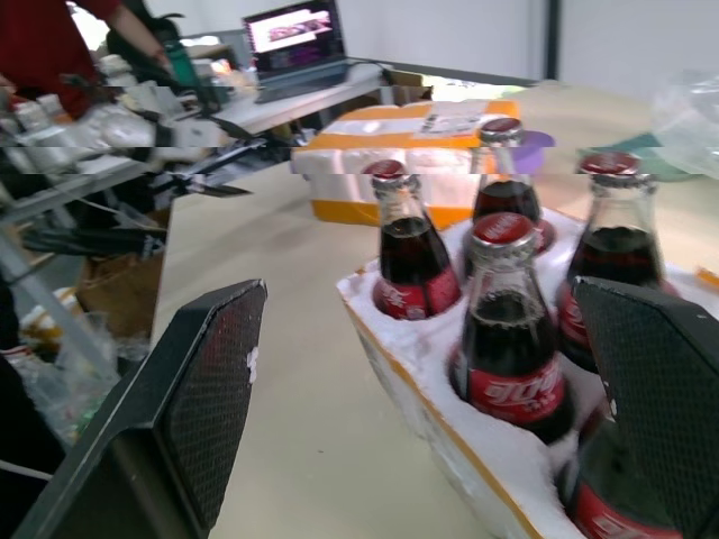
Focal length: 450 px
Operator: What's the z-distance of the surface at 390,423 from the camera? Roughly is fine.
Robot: About 0.32 m
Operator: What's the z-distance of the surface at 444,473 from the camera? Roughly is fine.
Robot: About 0.27 m
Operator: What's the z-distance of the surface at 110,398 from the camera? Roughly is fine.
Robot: About 0.06 m
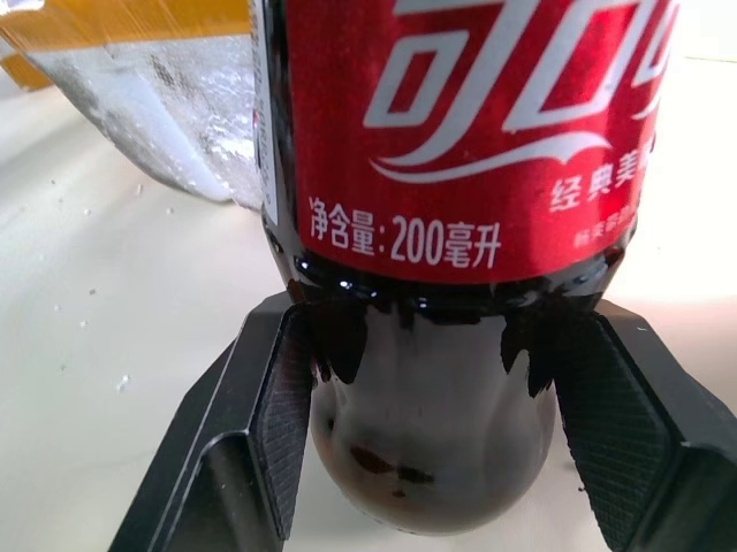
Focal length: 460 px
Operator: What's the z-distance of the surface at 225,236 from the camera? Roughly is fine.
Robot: About 0.21 m
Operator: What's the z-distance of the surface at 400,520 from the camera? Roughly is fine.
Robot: About 0.09 m
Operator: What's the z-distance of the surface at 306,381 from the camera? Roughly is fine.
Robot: About 0.08 m
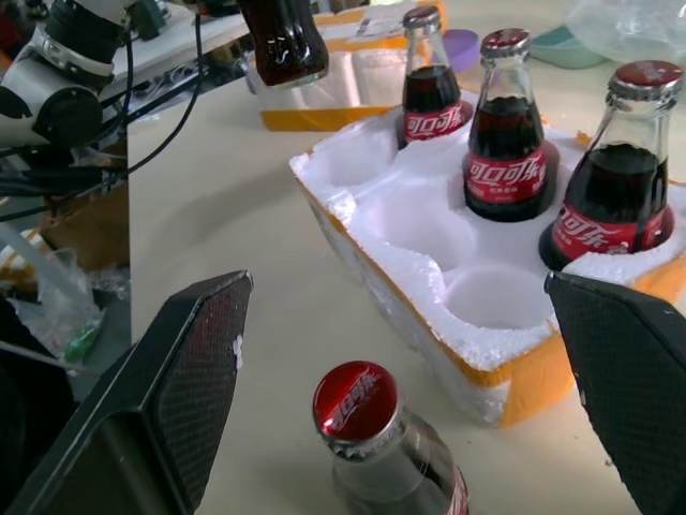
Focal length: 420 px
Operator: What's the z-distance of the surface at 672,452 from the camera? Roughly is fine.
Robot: About 0.06 m
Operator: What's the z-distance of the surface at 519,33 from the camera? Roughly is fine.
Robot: About 0.23 m
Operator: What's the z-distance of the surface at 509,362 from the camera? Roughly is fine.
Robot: About 0.19 m
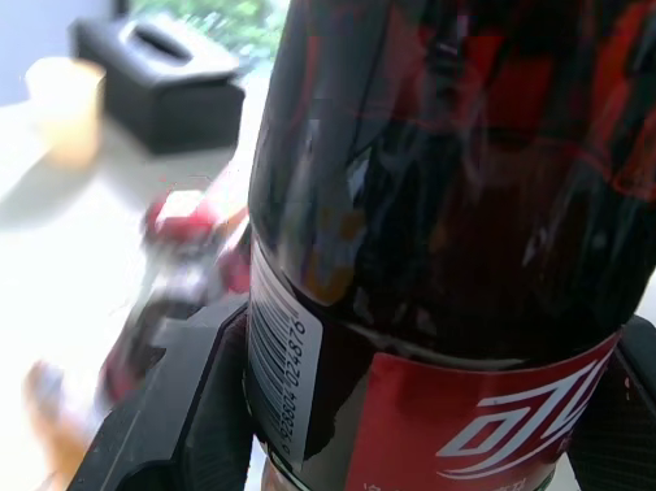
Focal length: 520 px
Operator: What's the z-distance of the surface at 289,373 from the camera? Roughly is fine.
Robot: About 0.06 m
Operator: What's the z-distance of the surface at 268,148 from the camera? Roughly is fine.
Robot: About 0.06 m
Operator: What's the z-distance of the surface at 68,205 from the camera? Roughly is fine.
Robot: About 0.44 m
